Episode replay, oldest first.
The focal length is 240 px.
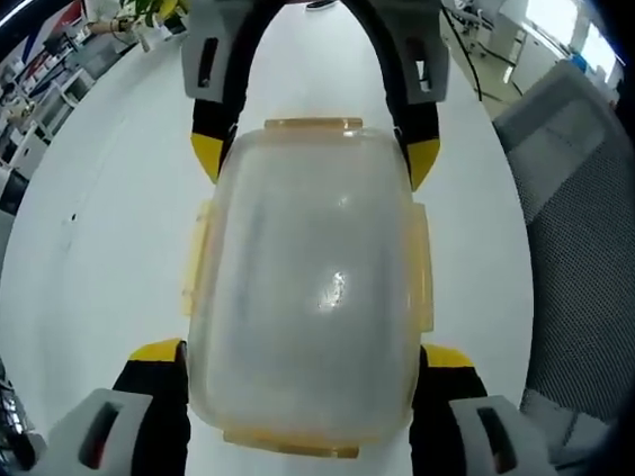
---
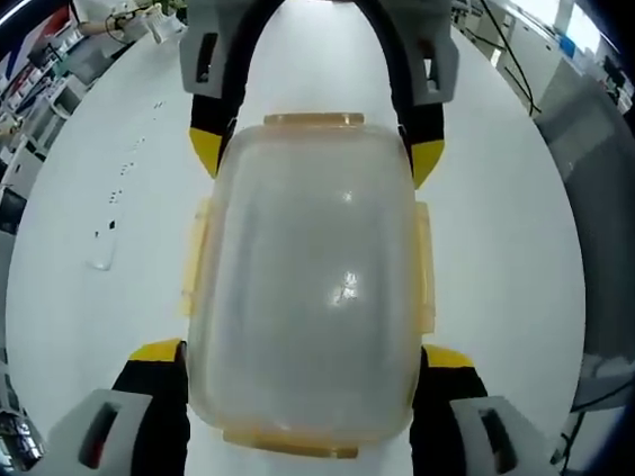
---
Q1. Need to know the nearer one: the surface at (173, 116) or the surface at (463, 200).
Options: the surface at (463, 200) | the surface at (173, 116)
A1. the surface at (463, 200)

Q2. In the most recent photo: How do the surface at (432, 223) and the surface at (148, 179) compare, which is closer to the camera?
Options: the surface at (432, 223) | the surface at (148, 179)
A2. the surface at (432, 223)

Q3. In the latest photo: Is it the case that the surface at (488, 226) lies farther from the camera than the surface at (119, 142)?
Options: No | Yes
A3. No

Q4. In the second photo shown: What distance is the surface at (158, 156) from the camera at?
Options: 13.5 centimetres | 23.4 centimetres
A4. 23.4 centimetres

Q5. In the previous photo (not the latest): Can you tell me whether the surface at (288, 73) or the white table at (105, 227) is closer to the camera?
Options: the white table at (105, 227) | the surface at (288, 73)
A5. the white table at (105, 227)

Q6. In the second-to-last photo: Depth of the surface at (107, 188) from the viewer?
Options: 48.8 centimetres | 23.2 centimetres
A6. 23.2 centimetres

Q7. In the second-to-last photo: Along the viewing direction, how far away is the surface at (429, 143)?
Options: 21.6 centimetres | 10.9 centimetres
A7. 10.9 centimetres

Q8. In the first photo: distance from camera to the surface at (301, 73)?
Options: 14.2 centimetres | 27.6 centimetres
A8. 27.6 centimetres

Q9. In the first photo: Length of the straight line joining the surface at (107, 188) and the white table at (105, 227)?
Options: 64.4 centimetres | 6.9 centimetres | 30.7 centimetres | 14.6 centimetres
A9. 6.9 centimetres

